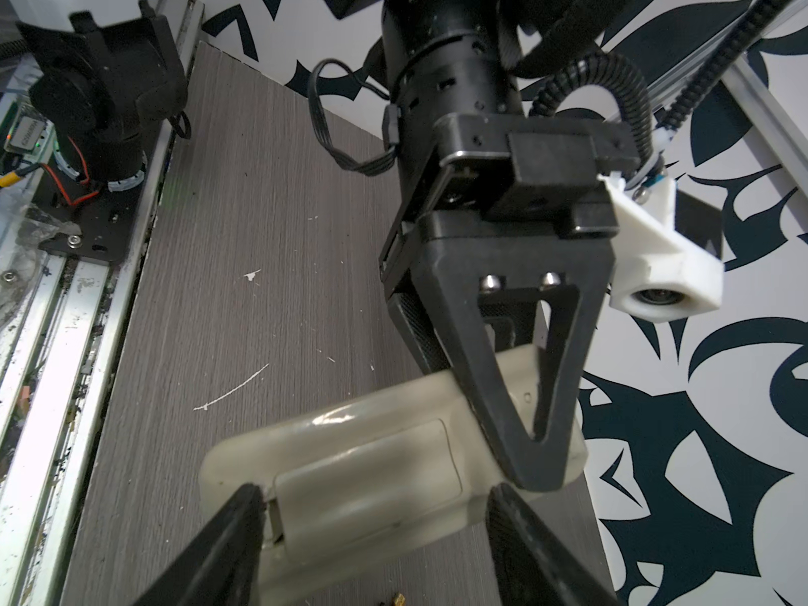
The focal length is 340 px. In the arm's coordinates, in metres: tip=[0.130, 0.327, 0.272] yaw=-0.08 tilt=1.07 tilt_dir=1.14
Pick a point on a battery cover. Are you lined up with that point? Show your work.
Battery cover: at (387, 466)
Where the gripper would land if lowered vertically: (357, 501)
Offset right in the image ≈ 0.008 m
Offset up in the image ≈ 0.009 m
Image right, in the arm's axes = (cos(yaw), sin(yaw)) = (cos(-0.08), sin(-0.08)) = (0.997, -0.080)
Image up, in the arm's axes = (-sin(yaw), cos(yaw)) = (0.080, 0.997)
Move = offset right × image right + offset up × image up = 0.008 × (0.997, -0.080) + 0.009 × (0.080, 0.997) = (0.009, 0.008) m
New position = tip + move = (0.130, 0.327) + (0.009, 0.008) = (0.139, 0.335) m
Length of the move = √(0.009² + 0.008²) = 0.012 m
Lined up (within 0.02 m)? 0.012 < 0.02, so yes
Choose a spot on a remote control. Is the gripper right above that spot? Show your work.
Remote control: at (361, 420)
Where the gripper would land if lowered vertically: (357, 501)
Offset right in the image ≈ -0.001 m
Offset up in the image ≈ 0.021 m
Image right, in the arm's axes = (cos(yaw), sin(yaw)) = (cos(-0.08), sin(-0.08)) = (0.997, -0.080)
Image up, in the arm's axes = (-sin(yaw), cos(yaw)) = (0.080, 0.997)
Move = offset right × image right + offset up × image up = -0.001 × (0.997, -0.080) + 0.021 × (0.080, 0.997) = (0.001, 0.021) m
New position = tip + move = (0.130, 0.327) + (0.001, 0.021) = (0.131, 0.348) m
Length of the move = √(0.001² + 0.021²) = 0.021 m
Lined up (within 0.02 m)? 0.021 ≥ 0.02, so no
